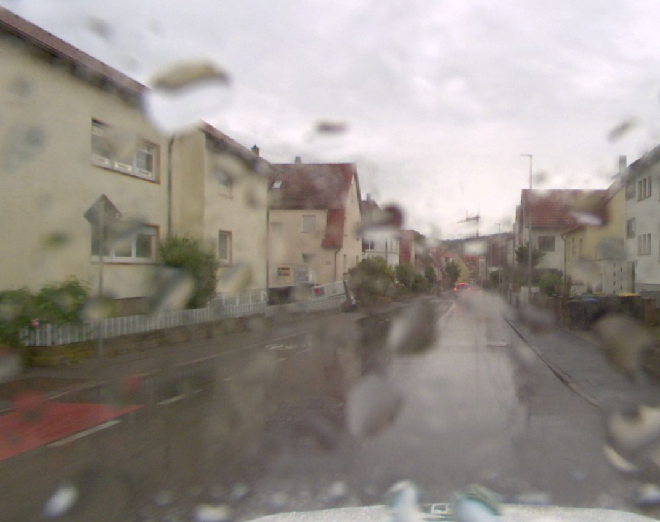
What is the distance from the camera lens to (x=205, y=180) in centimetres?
2381

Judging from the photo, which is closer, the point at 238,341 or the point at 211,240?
the point at 238,341

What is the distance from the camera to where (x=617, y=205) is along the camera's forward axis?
3757 cm

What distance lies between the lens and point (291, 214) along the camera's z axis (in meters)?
44.1

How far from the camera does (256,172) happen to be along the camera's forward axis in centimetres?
2880

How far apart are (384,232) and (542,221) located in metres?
19.0

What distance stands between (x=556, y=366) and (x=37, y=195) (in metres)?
13.6

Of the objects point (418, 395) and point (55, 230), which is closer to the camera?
point (418, 395)

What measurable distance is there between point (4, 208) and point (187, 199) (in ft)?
27.8

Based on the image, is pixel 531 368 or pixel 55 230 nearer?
pixel 531 368

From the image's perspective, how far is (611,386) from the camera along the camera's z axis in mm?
7777

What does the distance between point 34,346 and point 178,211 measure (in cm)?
1278

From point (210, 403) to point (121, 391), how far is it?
35.5ft

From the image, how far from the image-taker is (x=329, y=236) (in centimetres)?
4342

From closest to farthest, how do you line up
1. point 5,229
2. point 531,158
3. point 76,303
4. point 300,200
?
point 76,303 < point 5,229 < point 531,158 < point 300,200

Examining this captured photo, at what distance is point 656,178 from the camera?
25064 mm

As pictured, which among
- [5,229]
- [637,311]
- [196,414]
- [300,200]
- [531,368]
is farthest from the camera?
[300,200]

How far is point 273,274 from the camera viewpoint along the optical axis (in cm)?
3105

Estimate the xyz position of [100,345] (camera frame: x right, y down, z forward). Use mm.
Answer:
(-4202, 1623, 12406)

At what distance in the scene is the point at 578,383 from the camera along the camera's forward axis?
8201 millimetres

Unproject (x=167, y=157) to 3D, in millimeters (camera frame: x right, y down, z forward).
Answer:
(-5562, -3666, 23119)

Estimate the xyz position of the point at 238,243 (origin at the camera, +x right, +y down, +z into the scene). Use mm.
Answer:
(-3611, -719, 26822)

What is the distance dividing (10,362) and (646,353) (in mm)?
10910
